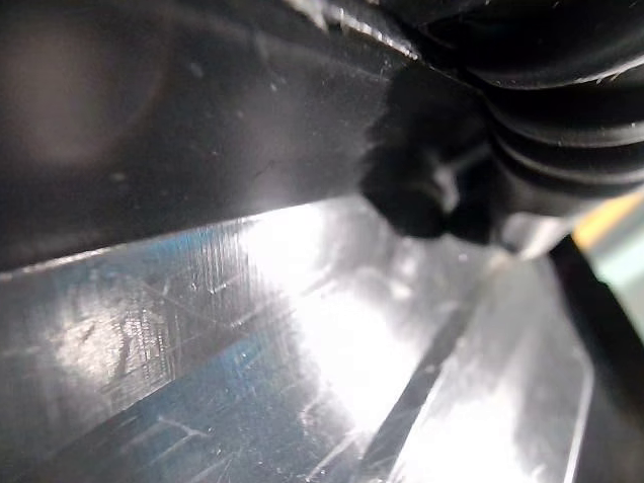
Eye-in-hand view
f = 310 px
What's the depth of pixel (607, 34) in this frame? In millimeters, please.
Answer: 63 mm.
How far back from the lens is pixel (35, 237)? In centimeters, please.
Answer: 7.7 cm.
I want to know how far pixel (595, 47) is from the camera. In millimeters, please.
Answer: 65 mm.
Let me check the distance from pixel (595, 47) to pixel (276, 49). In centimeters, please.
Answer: 6.8 cm.
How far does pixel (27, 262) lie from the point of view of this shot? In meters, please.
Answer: 0.077 m.
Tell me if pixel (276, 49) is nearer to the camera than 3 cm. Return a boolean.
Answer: False
